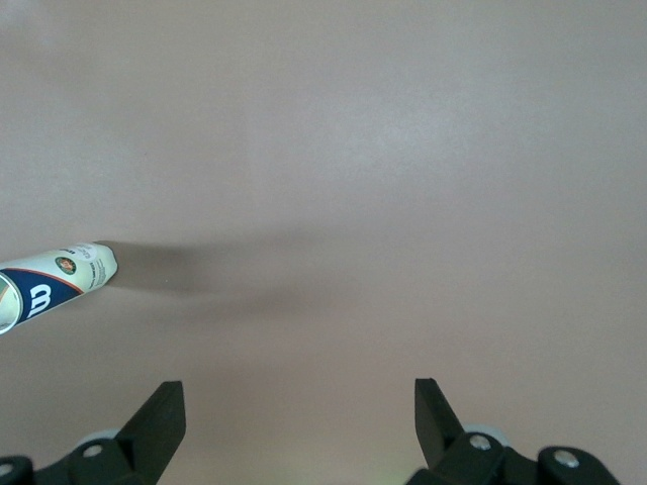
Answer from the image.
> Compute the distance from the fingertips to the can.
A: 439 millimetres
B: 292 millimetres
A: 439 millimetres
